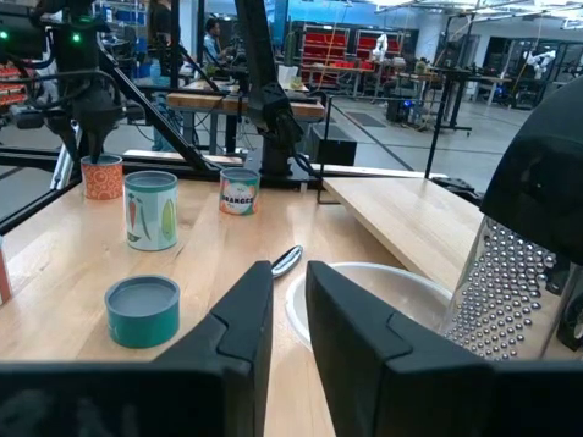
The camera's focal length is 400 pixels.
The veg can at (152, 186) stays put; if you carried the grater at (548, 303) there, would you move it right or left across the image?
left
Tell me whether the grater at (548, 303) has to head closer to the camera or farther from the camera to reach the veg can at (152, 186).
farther
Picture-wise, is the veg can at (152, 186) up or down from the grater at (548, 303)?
up
